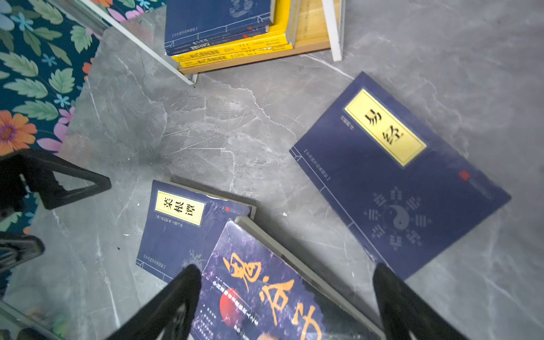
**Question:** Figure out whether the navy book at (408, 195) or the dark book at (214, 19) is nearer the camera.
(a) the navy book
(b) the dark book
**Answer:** a

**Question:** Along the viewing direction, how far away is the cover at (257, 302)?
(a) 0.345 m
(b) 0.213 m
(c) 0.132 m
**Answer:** b

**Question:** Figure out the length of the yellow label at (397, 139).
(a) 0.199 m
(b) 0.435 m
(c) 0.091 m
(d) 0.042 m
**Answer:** c

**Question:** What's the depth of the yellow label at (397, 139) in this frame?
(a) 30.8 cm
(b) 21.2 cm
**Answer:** b

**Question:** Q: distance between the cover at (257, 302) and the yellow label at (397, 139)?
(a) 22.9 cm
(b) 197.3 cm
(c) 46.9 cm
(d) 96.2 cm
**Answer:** a

